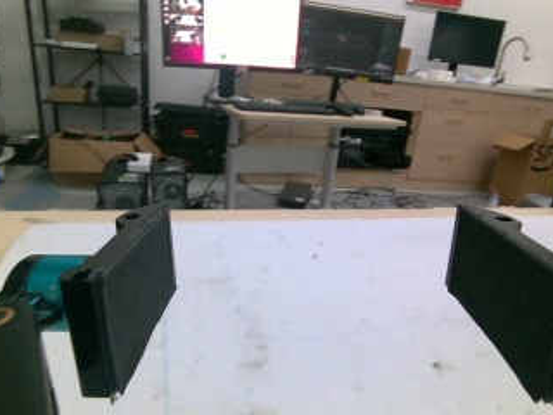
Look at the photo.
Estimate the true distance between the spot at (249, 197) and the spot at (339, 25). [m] Estimated: 1.21m.
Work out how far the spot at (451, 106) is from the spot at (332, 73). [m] roughly 1.44m
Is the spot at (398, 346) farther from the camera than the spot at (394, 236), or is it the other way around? The farther one is the spot at (394, 236).
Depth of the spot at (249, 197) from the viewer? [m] Roughly 2.58m from the viewpoint.
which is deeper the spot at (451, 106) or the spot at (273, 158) The spot at (451, 106), I'd say.
